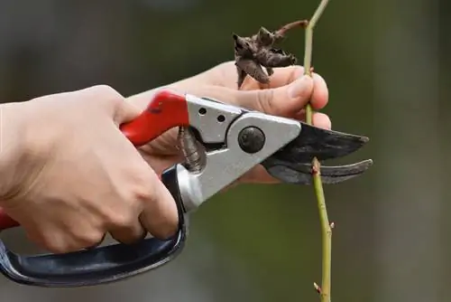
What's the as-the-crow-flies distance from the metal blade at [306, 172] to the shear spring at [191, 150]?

~6.1 centimetres

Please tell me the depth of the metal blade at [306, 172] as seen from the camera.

~61.8 centimetres

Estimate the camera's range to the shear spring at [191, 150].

~61.4 centimetres

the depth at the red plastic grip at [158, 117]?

~60.9 centimetres

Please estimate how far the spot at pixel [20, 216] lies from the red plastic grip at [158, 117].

~8.6 centimetres

